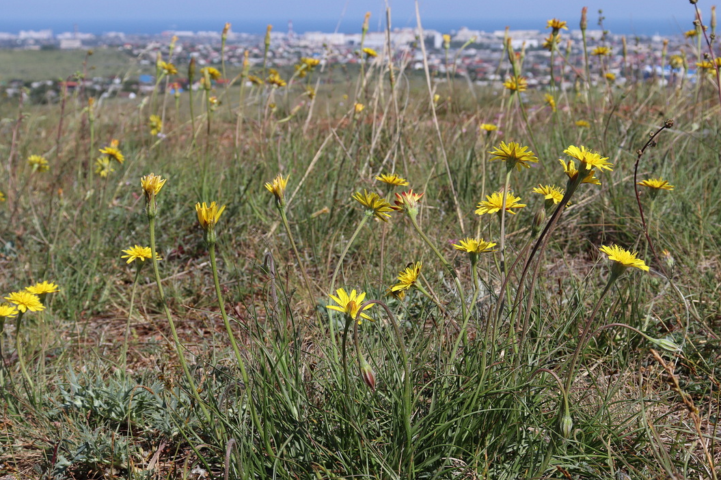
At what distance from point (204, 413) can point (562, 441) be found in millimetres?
812

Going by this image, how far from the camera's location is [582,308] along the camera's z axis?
1.80 m

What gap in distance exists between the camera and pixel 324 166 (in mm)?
3365

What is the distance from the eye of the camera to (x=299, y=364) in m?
1.52

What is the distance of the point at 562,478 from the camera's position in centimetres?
140

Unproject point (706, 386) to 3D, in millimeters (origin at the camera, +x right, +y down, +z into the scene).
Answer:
(1009, 426, 1794)

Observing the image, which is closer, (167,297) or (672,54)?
(167,297)

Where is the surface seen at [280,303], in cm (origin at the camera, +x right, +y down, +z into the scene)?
(-24, 19, 189)

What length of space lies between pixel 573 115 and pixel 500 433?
306 cm

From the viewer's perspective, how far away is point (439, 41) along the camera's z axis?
4247 mm

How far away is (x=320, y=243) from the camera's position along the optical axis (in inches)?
109

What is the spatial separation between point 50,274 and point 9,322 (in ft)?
0.87

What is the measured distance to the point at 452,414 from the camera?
4.72 feet

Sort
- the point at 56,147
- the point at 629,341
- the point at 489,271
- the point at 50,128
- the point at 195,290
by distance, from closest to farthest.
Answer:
the point at 629,341 → the point at 489,271 → the point at 195,290 → the point at 56,147 → the point at 50,128

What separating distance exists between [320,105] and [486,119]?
1912 millimetres

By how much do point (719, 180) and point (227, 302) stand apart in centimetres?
228

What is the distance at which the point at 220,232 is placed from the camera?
293 centimetres

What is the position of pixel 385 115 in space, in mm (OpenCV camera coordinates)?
(119, -594, 3034)

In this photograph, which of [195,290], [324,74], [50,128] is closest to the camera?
[195,290]

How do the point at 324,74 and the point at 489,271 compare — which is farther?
the point at 324,74

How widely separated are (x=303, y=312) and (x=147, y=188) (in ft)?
3.23

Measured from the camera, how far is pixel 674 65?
4.48 meters

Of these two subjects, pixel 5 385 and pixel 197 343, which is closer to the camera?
pixel 5 385
